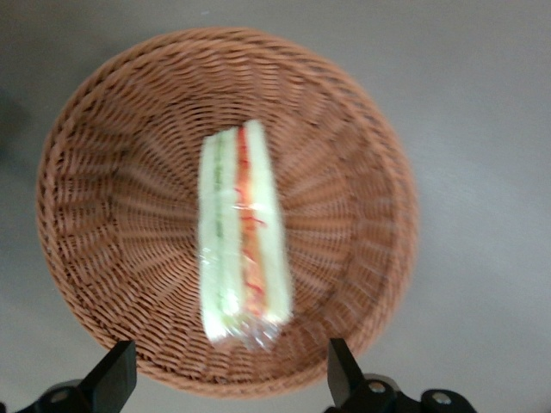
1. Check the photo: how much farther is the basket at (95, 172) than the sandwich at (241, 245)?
7.2 centimeters
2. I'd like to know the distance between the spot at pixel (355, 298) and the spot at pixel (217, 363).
13.6 centimeters
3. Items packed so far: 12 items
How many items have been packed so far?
12 items
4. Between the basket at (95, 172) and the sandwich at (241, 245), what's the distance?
15.9 centimeters
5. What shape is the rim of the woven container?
Round
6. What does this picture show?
A wrapped sandwich with pale bread and a reddish-orange filling lies in a round brown wicker basket on a gray surface, with two black gripper fingers at the bottom edge.
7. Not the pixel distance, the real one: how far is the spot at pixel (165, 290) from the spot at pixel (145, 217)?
7.1 centimeters
